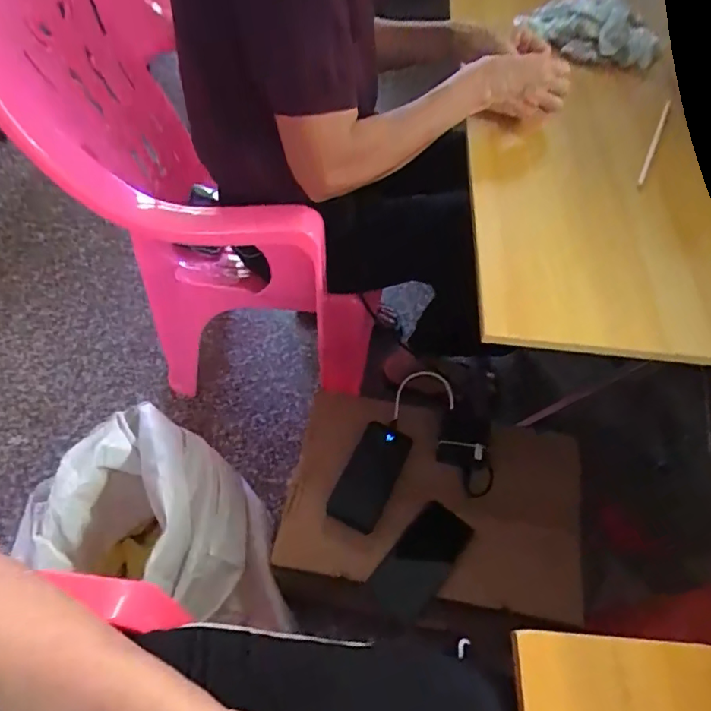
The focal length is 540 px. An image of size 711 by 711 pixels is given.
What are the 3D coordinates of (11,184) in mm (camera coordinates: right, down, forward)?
(-852, -424, 1334)

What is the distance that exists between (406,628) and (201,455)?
364 millimetres

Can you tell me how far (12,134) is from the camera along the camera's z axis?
0.584 meters

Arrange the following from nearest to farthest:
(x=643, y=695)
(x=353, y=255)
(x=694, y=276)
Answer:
(x=643, y=695), (x=694, y=276), (x=353, y=255)

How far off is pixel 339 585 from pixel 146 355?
634mm

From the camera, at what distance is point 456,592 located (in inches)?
28.41

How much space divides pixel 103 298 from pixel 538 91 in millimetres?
976

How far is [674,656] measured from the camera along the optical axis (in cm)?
38.7

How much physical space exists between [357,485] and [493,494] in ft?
0.648

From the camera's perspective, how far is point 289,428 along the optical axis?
1.033 metres

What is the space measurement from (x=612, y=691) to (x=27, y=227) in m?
1.458

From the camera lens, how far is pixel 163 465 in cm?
70.8

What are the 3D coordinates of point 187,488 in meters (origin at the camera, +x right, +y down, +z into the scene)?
(-0.225, 0.178, 0.719)

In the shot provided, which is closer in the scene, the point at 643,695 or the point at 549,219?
the point at 643,695

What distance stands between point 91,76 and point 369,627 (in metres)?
0.864

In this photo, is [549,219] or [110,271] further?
[110,271]

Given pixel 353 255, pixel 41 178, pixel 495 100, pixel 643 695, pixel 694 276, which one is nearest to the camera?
pixel 643 695

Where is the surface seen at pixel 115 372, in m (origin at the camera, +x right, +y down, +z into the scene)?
(-0.481, 0.034, 1.076)

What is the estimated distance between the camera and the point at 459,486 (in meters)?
0.786

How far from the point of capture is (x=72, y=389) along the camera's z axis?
1.050 meters

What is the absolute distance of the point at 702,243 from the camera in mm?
626

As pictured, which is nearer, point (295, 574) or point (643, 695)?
point (643, 695)

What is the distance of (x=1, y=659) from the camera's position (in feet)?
1.027
